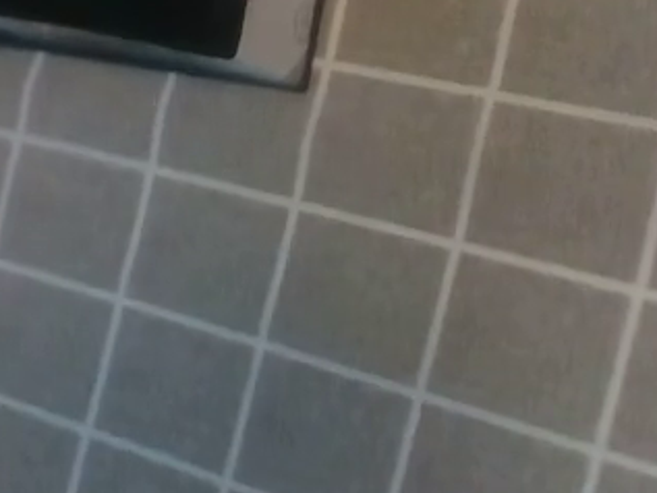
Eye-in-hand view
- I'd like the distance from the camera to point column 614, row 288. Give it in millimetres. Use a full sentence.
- From the viewpoint of this photo, point column 614, row 288 is 295 millimetres away.
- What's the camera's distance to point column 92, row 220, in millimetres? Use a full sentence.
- Looking through the camera, point column 92, row 220 is about 367 millimetres away.
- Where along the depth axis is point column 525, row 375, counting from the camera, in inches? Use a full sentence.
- Along the camera's viewing axis, point column 525, row 375 is 12.0 inches out.
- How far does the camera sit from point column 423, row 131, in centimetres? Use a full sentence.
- The range from the camera to point column 423, row 131 is 32.2 centimetres.
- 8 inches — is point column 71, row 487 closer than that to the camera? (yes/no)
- no
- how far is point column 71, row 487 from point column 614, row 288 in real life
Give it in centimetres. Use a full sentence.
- From point column 614, row 288 to point column 71, row 487 it is 16.7 centimetres.
